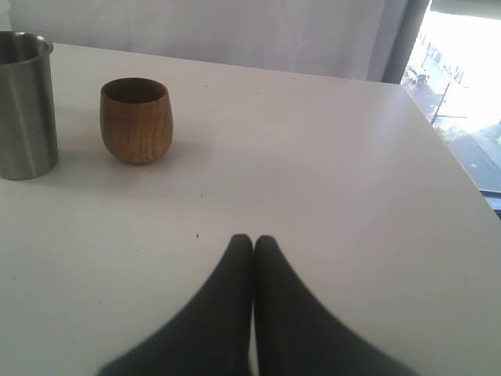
Width of the wooden cup greater than 1.7 in? True or false?

true

From the camera, how far is the wooden cup?

approximately 16.4 in

